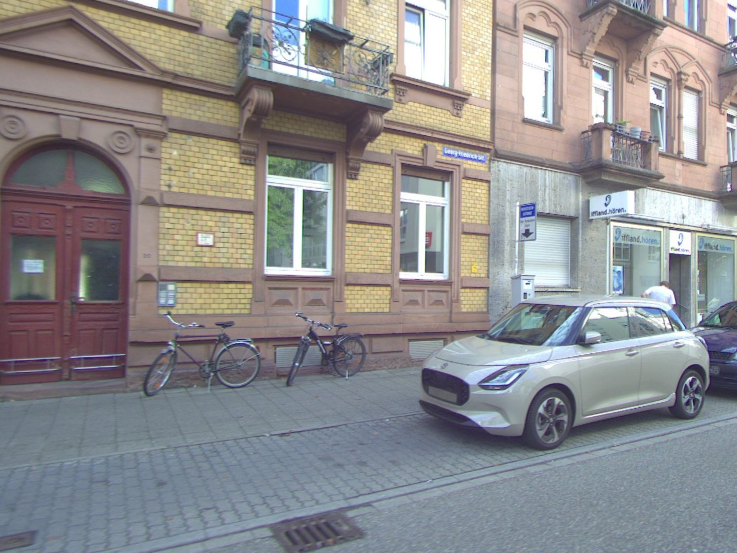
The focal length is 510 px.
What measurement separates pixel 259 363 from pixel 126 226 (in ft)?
8.86

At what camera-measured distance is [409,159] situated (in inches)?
384

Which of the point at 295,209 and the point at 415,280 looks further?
the point at 415,280

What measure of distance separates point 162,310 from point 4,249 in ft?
6.70

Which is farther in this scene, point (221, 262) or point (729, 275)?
point (729, 275)

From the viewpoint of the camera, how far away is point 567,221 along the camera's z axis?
38.9 feet

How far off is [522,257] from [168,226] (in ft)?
23.7

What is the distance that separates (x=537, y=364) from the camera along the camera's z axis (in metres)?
4.94

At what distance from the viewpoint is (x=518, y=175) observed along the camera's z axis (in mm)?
10815

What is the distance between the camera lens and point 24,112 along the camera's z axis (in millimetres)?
7305

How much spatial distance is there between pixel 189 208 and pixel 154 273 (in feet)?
3.44

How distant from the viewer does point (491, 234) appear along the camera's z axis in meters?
10.6

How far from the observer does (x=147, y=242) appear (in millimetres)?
7817

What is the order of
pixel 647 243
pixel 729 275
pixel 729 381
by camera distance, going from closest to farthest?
pixel 729 381 < pixel 647 243 < pixel 729 275

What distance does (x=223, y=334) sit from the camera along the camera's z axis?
25.7 ft

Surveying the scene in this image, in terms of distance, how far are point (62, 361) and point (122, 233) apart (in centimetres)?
187

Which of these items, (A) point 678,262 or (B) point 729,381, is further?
(A) point 678,262

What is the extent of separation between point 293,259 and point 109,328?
9.42 feet

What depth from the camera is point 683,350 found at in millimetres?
5968

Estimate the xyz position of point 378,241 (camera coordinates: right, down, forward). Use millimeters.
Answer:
(196, -609, 9402)

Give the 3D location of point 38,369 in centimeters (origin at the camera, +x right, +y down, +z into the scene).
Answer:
(-445, 121, 753)

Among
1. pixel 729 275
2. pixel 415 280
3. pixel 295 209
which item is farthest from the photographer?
pixel 729 275

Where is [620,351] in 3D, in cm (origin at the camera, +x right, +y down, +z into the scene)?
(283, 81, 552)
